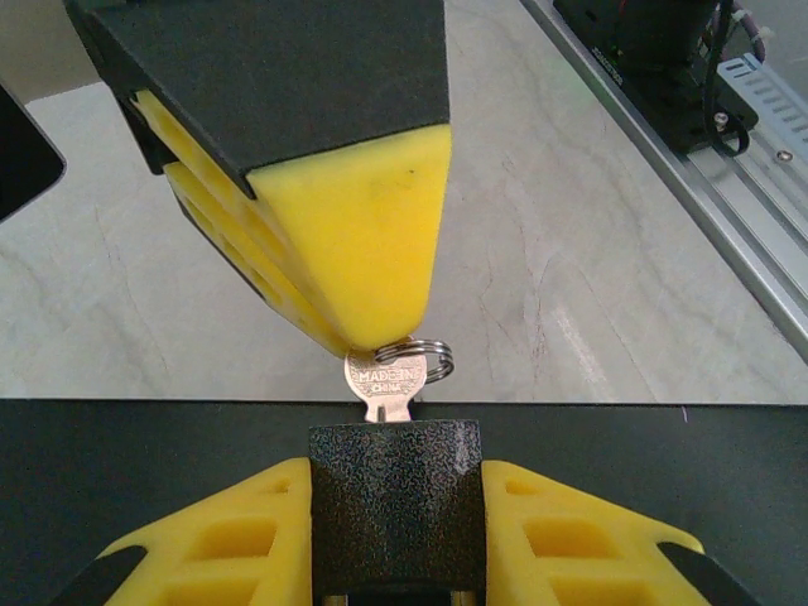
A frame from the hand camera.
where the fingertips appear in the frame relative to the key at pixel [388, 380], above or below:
below
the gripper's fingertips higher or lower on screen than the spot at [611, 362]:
lower
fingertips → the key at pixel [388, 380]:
2.1cm
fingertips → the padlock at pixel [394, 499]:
0.8cm
